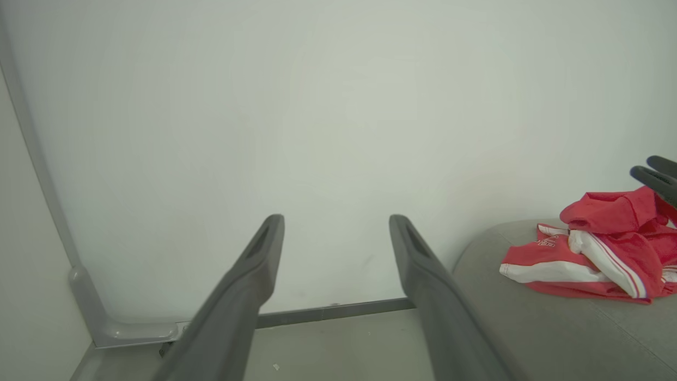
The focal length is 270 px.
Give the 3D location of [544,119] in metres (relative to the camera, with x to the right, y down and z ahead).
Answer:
(0.474, -0.163, 0.594)

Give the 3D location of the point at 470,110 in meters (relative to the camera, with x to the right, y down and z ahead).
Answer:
(0.274, -0.164, 0.547)

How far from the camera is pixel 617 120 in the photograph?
638mm

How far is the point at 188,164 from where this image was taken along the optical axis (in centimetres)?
47.4

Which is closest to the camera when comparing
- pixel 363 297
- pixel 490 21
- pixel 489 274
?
pixel 490 21

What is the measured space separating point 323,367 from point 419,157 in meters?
0.541

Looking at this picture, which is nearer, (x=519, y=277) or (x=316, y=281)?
(x=519, y=277)

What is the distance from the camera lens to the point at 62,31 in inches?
14.12

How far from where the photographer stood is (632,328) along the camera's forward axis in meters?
0.363

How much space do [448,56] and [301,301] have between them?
2.124ft

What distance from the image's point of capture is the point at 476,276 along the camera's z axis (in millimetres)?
634

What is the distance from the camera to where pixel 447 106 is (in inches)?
21.00

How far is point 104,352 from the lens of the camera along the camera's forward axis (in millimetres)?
555

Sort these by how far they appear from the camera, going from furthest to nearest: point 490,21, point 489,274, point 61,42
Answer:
point 489,274, point 490,21, point 61,42

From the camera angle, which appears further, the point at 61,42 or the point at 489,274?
the point at 489,274

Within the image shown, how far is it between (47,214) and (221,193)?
11.14 inches

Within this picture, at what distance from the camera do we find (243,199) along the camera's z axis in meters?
0.527

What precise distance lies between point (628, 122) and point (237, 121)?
95.4 cm

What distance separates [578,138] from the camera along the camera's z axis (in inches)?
25.29

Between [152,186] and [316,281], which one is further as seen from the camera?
[316,281]

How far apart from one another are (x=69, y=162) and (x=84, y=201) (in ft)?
0.235

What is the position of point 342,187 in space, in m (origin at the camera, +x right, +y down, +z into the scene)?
(0.009, -0.005, 0.568)

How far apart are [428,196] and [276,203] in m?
0.355
